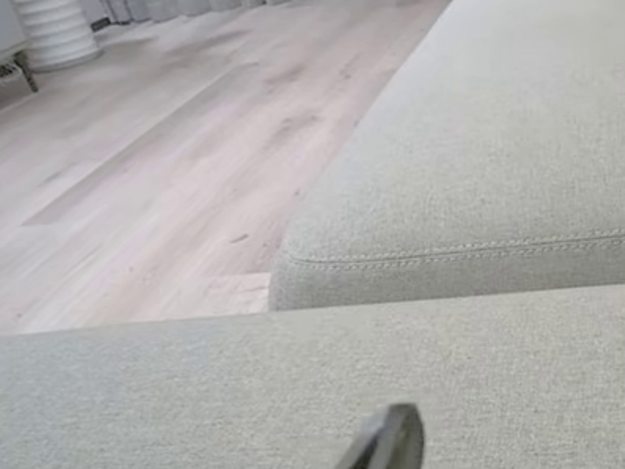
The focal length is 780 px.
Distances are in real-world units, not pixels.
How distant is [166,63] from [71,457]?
2.96 metres

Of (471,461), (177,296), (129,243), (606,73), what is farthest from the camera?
(129,243)

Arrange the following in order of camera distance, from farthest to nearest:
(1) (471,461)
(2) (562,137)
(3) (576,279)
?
(2) (562,137)
(3) (576,279)
(1) (471,461)

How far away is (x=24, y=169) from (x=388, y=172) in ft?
6.16

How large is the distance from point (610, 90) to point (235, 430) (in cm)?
53.0

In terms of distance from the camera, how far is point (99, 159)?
2305mm

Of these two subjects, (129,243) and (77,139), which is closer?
(129,243)

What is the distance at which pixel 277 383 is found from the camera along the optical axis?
41.3 centimetres

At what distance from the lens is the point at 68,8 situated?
11.488 feet

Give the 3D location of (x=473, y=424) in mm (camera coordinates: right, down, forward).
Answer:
(66, 81, 328)

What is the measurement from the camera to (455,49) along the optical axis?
1.01 metres

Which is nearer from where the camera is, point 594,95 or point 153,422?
point 153,422

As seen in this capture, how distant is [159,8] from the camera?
415.2 cm

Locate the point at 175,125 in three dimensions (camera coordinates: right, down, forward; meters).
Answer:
(-0.353, -0.291, 2.458)

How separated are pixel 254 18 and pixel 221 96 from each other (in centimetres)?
117.8

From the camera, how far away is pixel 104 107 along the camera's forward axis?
281.2 cm

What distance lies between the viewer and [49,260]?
1.75 m

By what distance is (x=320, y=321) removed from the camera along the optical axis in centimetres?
47.6

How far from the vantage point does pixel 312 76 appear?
2601 mm

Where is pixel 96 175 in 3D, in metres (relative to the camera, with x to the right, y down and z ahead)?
(-0.496, -0.130, 2.184)

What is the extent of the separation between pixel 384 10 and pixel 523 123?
2694 mm

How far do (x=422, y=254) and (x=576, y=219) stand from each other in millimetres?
122

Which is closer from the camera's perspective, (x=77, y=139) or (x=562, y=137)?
(x=562, y=137)
